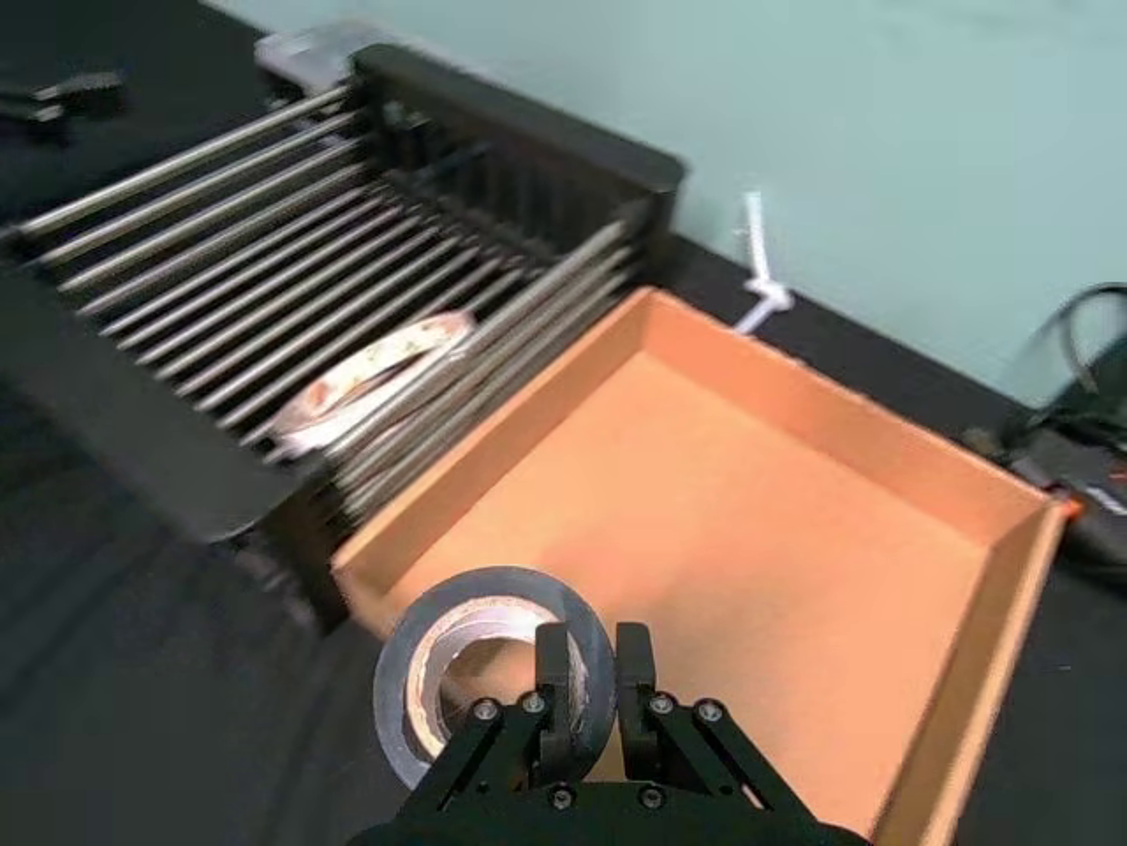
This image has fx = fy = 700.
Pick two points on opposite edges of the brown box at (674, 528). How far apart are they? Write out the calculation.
Physical size ≈ 20.5 cm
Edge pixels: (465, 440), (1010, 670)
Apparent size = √((1010 − 465)² + (670 − 440)²) = 592 px
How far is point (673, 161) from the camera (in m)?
0.330
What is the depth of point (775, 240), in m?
0.411
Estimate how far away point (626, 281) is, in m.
0.341
